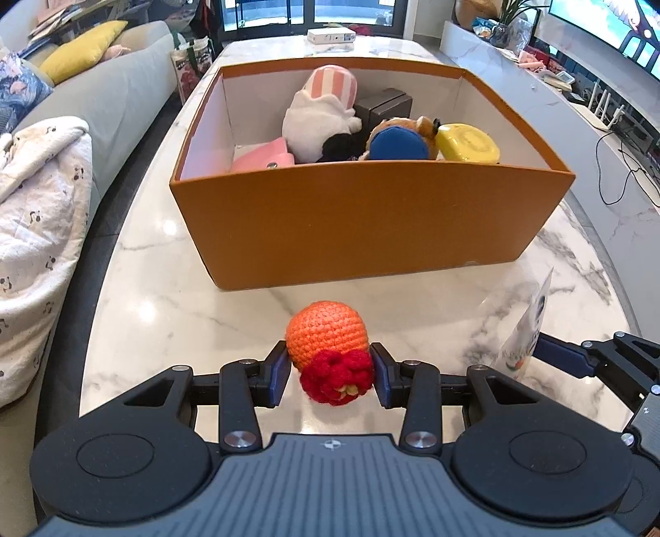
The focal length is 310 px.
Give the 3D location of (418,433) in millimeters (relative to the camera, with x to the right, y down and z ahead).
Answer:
(20, 36, 63)

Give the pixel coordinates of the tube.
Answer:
(526,326)

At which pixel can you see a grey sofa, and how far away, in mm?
(95, 98), 598 mm

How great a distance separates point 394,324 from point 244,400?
17.5cm

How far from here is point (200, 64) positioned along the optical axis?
107.3 cm

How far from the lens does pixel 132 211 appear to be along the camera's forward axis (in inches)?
11.80

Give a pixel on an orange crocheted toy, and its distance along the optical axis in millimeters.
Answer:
[327, 332], 131 millimeters

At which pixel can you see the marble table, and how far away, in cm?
[164, 330], 22.7 cm

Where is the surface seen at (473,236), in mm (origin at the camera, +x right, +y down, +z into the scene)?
(113, -32, 228)

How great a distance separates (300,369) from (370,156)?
0.182 meters

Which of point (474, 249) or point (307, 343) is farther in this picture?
point (474, 249)

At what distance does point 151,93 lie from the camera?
867mm

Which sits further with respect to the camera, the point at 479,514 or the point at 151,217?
the point at 151,217

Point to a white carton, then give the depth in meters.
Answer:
(332, 35), 0.631 meters

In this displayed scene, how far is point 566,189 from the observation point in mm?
189

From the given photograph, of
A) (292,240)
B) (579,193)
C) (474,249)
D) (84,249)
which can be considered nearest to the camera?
(292,240)

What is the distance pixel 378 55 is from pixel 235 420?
79.6cm

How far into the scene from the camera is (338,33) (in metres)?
0.632

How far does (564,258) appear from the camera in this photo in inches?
11.12

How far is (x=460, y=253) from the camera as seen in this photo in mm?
246

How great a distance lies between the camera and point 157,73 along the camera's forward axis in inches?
34.90

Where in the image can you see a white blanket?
[37, 198]

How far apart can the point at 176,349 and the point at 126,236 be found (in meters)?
0.155
